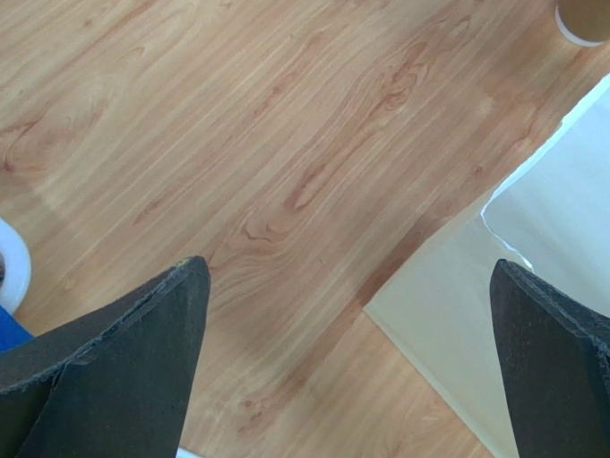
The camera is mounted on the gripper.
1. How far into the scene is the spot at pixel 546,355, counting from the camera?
10.5 centimetres
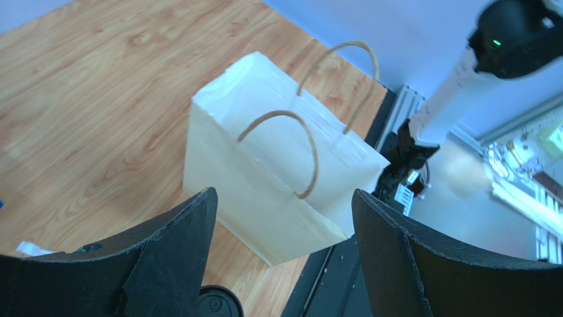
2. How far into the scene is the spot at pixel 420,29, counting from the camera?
73.5 centimetres
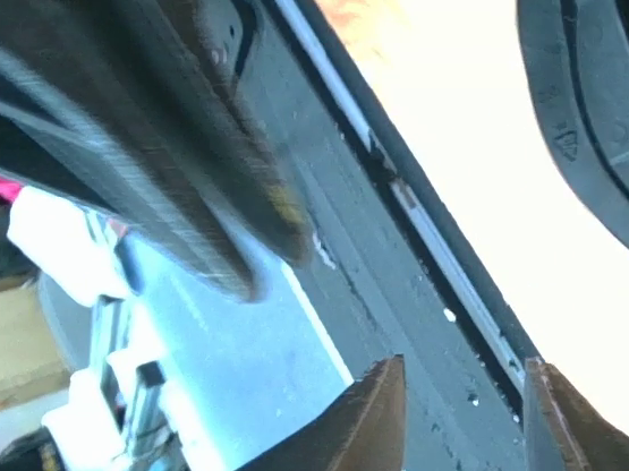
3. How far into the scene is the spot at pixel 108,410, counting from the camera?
105.9 centimetres
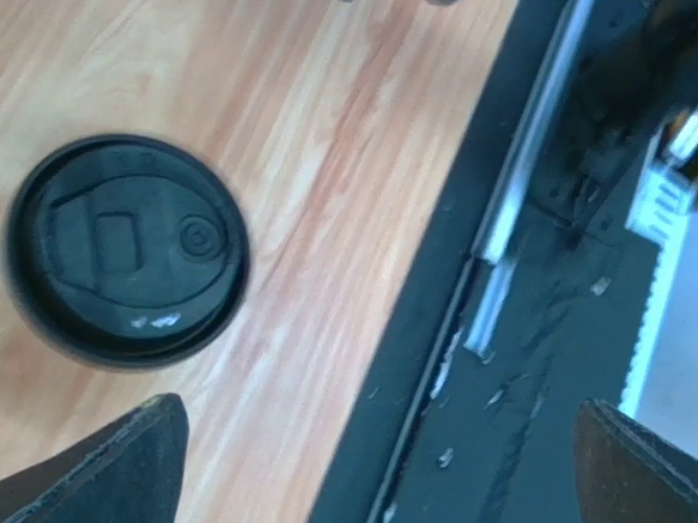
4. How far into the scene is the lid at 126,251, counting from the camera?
28.3 centimetres
